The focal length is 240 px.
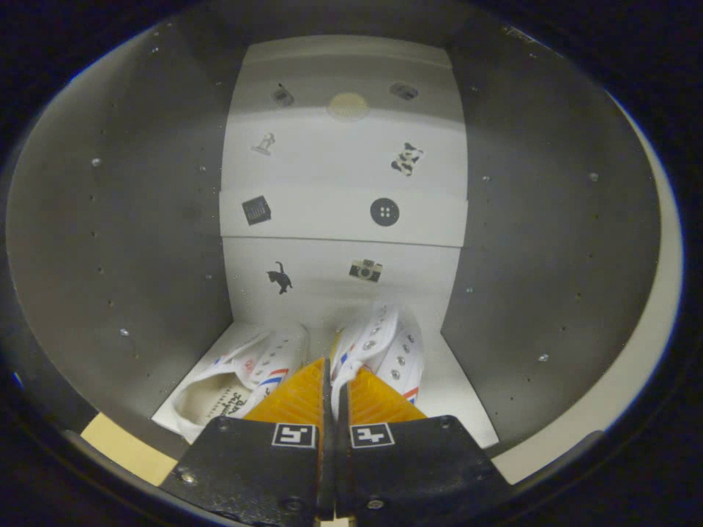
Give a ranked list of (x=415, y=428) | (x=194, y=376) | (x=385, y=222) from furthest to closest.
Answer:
(x=385, y=222) > (x=194, y=376) > (x=415, y=428)

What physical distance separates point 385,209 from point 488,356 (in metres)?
0.24

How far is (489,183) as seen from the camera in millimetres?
240

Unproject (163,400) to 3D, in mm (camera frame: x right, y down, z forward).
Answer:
(-196, 166, 152)

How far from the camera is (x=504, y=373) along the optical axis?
0.18 metres

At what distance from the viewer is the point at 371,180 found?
0.30 m

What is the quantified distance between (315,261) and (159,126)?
0.28 m

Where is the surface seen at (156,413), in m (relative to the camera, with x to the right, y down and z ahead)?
(-0.197, 0.177, 0.133)

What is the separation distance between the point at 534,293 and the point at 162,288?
1.158 ft

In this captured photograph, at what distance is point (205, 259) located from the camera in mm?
274

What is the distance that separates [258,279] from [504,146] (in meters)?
0.38

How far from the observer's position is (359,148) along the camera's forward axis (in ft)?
0.94

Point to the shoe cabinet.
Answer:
(111,241)

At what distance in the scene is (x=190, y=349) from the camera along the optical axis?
0.23 metres

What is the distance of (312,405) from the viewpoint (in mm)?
89

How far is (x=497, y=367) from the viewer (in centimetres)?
19.2

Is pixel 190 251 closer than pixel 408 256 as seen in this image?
Yes

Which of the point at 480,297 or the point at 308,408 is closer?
the point at 308,408
